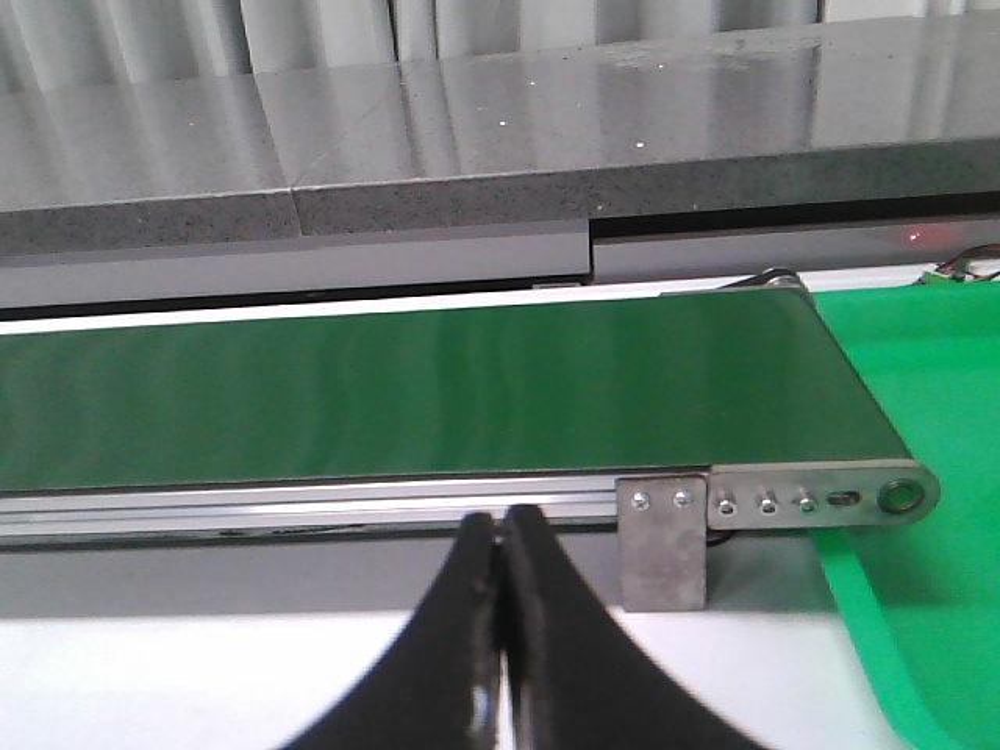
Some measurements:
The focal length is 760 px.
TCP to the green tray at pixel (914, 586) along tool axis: 17 cm
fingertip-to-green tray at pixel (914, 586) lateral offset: 17 cm right
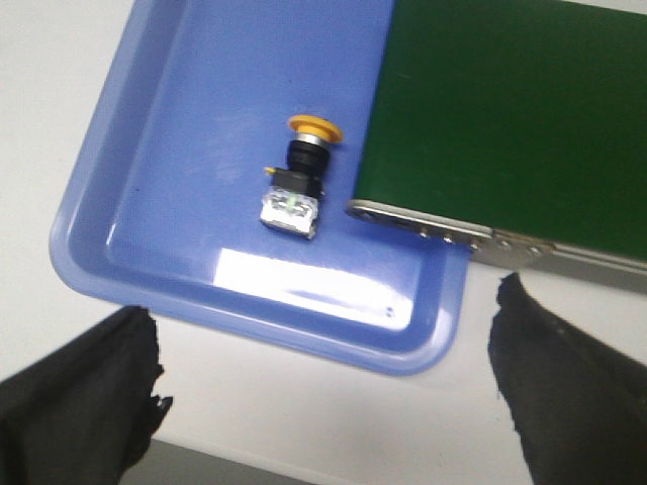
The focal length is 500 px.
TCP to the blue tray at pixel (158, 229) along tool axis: 23 cm
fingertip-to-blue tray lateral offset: 11 cm left
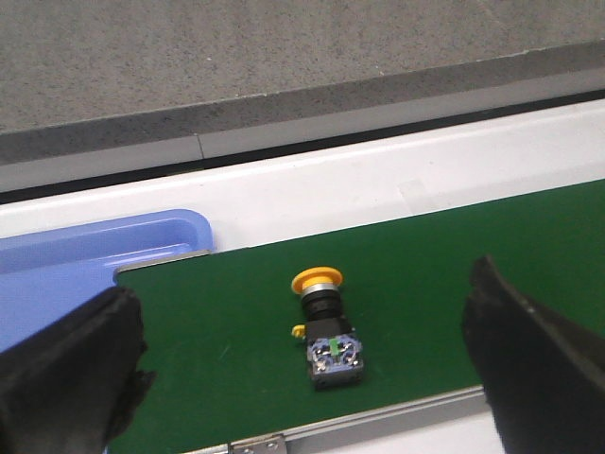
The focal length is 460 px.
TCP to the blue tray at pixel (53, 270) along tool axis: 30 cm
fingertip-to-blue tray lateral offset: 23 cm left
